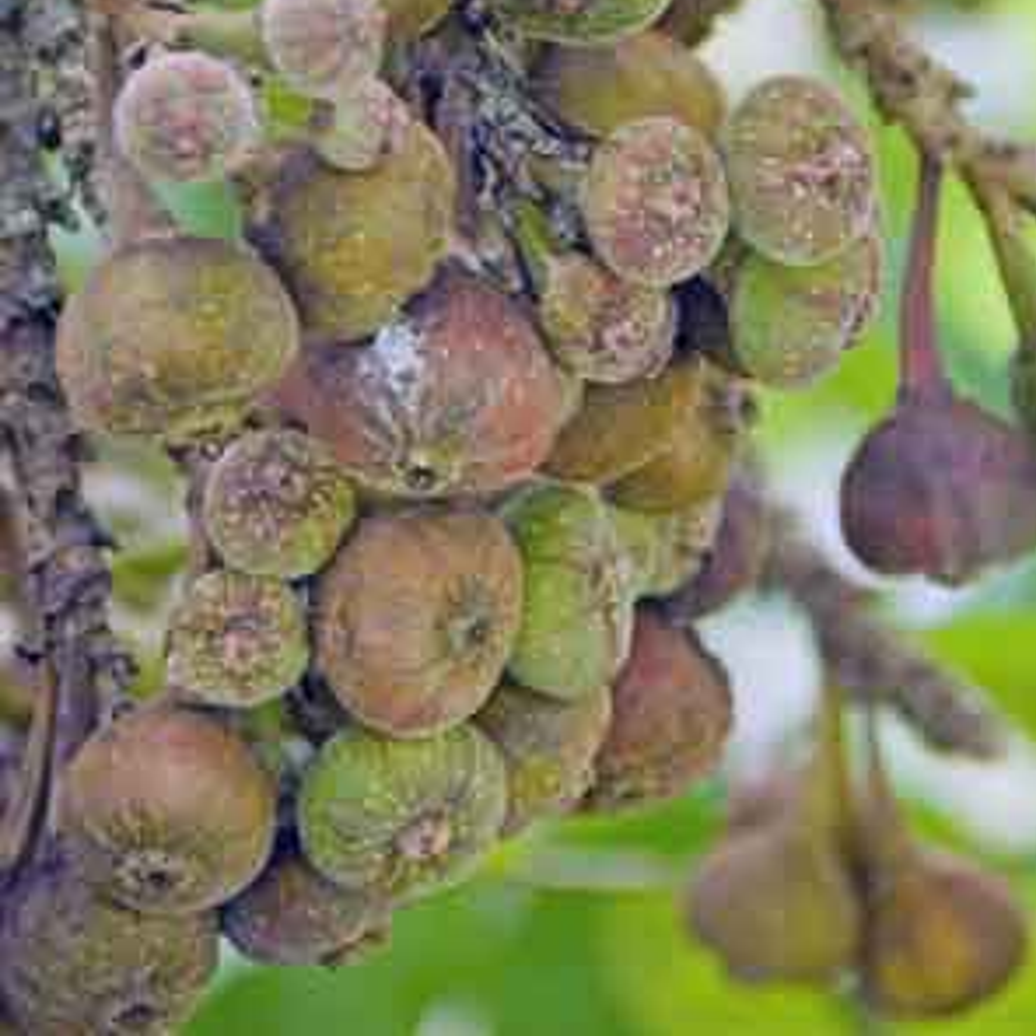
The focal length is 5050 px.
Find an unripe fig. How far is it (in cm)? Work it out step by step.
Pixel: (439, 397)
Edge pixels: (292, 411), (565, 376)
Size in the image = sqrt((565 - 292)^2 + (411 - 376)^2) = 275 px
True size: about 3.8 cm
Depth = focal length * true size / size in the image = 5050 * 3.8 / 275 = 69.8 cm
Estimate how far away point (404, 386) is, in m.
0.690
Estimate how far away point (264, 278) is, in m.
0.674
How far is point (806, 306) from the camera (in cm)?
72.5
